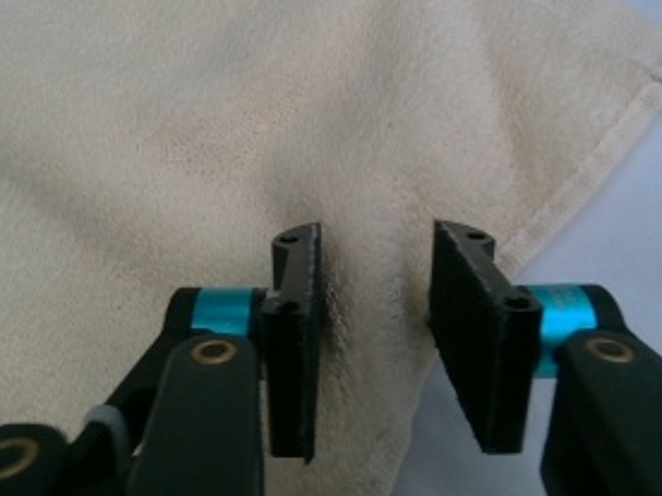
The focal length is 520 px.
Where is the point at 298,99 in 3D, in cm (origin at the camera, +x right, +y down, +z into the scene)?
(-0.8, -3.5, 12.1)

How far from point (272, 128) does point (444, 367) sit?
0.210ft

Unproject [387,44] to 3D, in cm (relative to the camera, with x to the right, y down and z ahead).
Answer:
(1.3, -4.9, 12.4)

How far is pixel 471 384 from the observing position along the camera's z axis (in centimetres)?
7.9

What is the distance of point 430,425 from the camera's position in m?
0.088

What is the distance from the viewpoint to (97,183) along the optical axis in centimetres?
11.2

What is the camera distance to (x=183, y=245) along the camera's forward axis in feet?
0.339

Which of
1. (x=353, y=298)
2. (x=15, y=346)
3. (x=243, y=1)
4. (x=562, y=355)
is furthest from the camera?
(x=243, y=1)

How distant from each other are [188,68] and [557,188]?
92 mm

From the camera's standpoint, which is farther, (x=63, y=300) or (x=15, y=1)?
(x=15, y=1)

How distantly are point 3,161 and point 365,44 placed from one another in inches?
3.86

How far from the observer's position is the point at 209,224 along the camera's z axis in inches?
4.15

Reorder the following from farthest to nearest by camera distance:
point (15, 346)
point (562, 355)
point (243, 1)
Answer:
point (243, 1) → point (15, 346) → point (562, 355)

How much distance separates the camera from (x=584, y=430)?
2.44 inches

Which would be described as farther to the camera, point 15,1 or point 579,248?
point 15,1

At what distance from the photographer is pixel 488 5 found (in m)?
0.137

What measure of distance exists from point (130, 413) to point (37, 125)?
10.2 centimetres

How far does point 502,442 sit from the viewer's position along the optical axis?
7.4 cm

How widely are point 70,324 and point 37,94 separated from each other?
7.5 cm

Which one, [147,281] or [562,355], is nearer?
[562,355]

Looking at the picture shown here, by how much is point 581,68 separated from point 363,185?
0.065 meters

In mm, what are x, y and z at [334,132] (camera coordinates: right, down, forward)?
(1, -25, 114)

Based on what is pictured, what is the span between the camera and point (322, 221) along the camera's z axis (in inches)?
4.02
